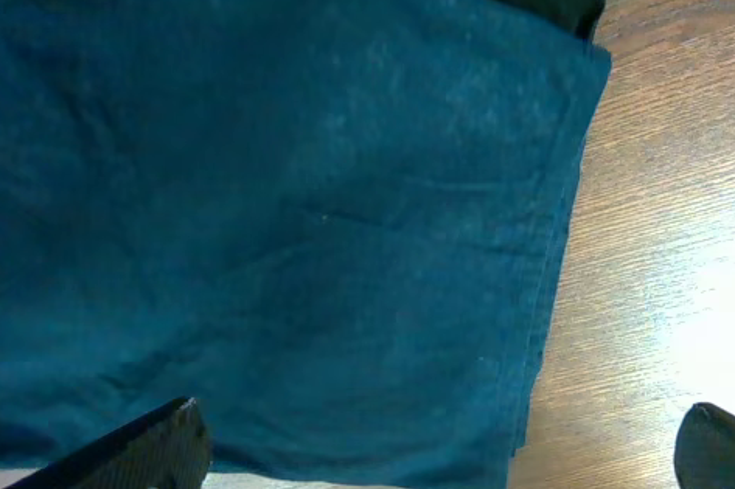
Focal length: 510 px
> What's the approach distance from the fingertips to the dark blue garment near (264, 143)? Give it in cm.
about 20.5 cm
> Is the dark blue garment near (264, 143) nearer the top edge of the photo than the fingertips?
yes
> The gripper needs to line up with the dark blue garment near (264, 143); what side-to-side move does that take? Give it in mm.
100 mm to the left
